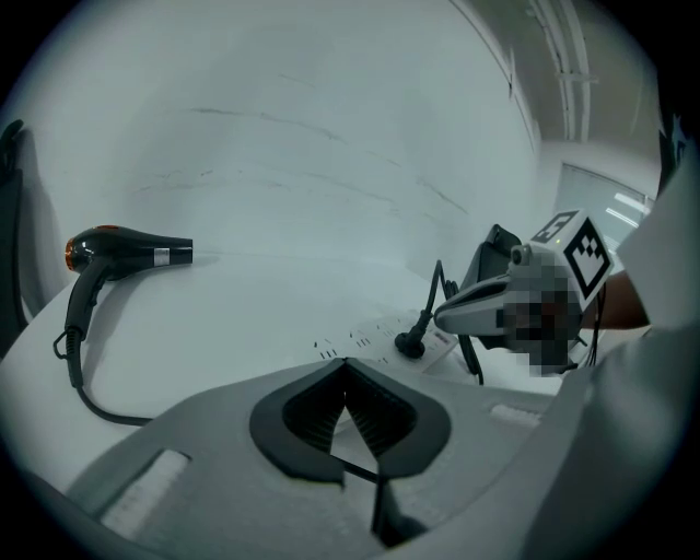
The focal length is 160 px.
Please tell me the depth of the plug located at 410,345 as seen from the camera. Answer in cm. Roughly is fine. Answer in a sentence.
Measured from the camera, the plug located at 410,345 is 16cm away.

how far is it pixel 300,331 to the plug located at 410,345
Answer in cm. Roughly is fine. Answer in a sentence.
The plug located at 410,345 lies at a distance from pixel 300,331 of about 13cm.

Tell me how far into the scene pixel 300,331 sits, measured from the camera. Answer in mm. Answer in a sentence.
Measured from the camera, pixel 300,331 is 198mm away.

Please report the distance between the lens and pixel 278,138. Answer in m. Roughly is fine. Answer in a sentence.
The distance between the lens and pixel 278,138 is 0.27m.

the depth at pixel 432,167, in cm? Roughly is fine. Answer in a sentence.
From where the picture was taken, pixel 432,167 is about 47cm away.

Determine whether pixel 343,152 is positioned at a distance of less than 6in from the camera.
No.

